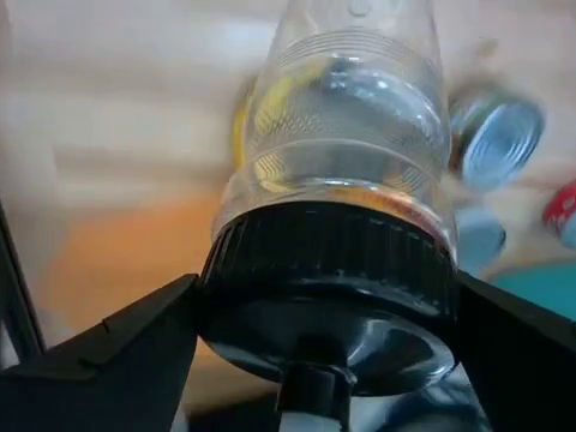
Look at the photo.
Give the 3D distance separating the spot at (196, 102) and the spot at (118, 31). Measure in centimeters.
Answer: 6.7
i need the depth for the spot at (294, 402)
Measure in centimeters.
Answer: 8.1
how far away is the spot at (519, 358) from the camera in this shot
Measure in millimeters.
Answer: 76
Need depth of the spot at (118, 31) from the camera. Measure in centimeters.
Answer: 25.0
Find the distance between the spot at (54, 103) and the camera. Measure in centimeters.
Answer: 27.3
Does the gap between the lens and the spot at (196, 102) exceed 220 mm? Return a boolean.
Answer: true
